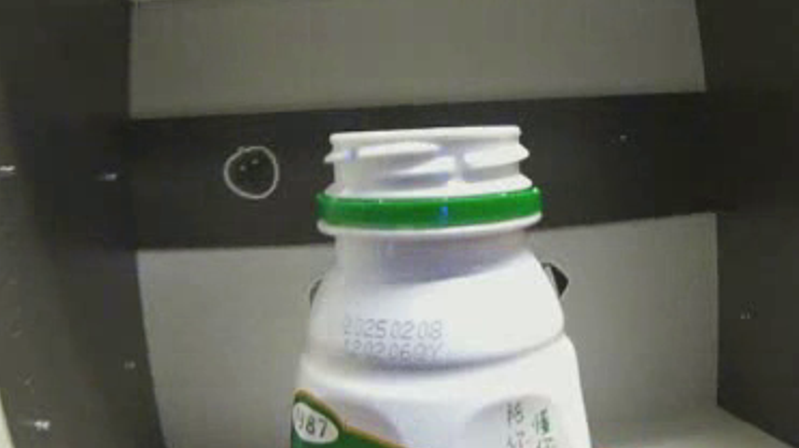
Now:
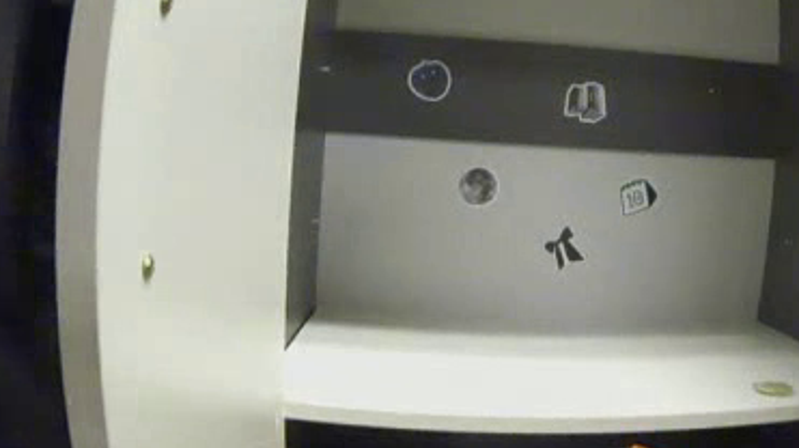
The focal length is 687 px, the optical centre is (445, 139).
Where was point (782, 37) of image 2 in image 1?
[708, 56]
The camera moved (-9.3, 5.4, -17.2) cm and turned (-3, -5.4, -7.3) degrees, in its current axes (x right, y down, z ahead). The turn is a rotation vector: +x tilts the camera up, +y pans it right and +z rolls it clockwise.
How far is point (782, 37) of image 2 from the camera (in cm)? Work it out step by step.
Match in image 1: (708, 56)
Lens distortion: too large to triangulate
Depth by eye ~ 74.8 cm
